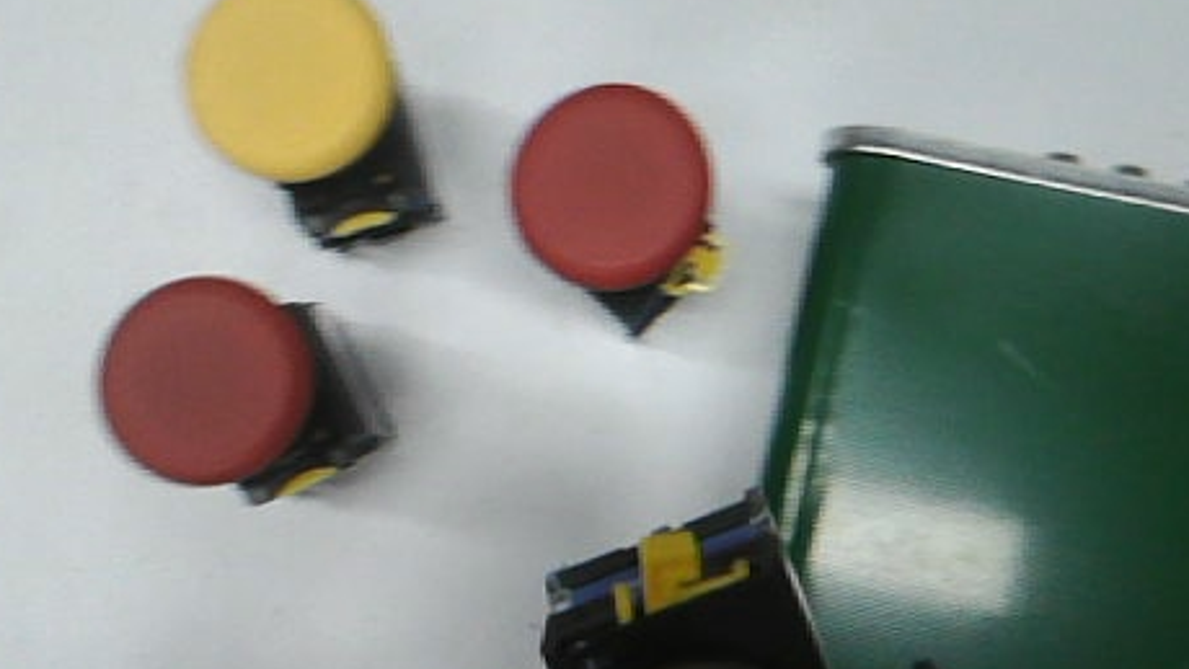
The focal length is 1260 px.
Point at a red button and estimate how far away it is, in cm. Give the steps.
Position in the image: (613, 176)
Endpoints: (611, 86), (611, 290)
Apparent size = 290 - 86 = 204 px
Physical size ~ 3.8 cm
Distance from the camera = focal length * physical size / apparent size = 1260 * 3.8 / 204 = 23.5 cm
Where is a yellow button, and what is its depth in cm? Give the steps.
Position in the image: (290, 86)
Endpoints: (189, 77), (394, 77)
Apparent size = 394 - 189 = 205 px
Physical size ~ 3.7 cm
Distance from the camera = focal length * physical size / apparent size = 1260 * 3.7 / 205 = 22.7 cm
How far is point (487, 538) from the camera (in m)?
0.308
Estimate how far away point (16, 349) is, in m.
0.306
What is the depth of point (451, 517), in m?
0.308
